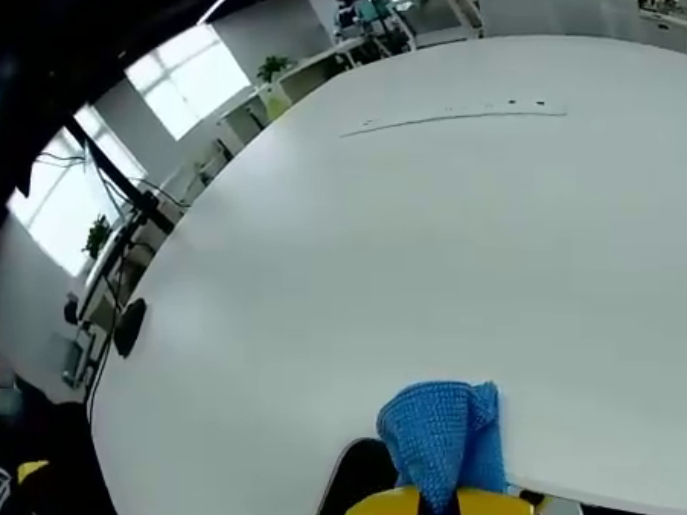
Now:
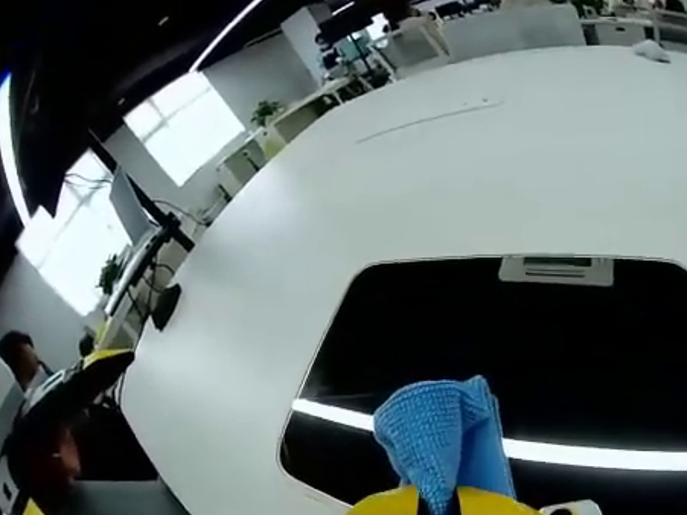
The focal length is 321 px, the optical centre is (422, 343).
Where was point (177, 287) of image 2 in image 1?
[141, 302]
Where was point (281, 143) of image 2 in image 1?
[285, 103]
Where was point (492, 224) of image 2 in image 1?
[558, 410]
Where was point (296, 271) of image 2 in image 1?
[258, 374]
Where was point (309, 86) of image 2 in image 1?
[322, 43]
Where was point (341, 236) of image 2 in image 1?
[320, 333]
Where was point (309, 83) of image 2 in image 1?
[323, 40]
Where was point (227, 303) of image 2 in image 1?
[183, 376]
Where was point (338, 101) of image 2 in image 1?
[350, 62]
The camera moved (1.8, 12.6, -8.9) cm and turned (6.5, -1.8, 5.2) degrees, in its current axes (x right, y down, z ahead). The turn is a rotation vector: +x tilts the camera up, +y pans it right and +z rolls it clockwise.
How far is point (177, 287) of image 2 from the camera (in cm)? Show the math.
In image 1: (141, 302)
Lens distortion: too large to triangulate
Estimated depth ≈ 47.5 cm
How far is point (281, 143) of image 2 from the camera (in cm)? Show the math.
In image 1: (285, 103)
Lens distortion: too large to triangulate
Estimated depth ≈ 289.1 cm
